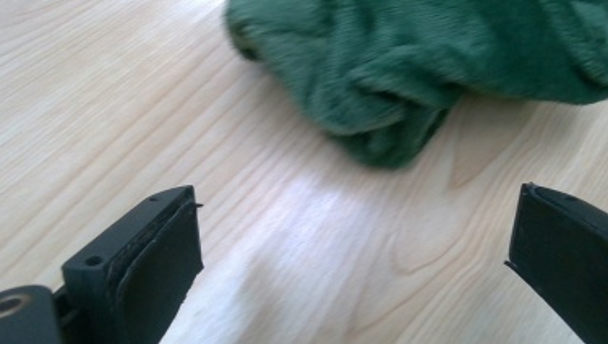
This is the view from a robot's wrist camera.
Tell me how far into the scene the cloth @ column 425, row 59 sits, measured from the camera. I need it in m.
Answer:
0.11m
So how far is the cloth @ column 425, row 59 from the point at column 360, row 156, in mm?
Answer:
44mm
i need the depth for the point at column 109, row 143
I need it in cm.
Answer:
16cm
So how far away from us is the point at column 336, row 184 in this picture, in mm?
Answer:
147mm
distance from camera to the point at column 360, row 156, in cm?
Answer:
14cm
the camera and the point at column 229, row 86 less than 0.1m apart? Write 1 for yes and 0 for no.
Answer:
0
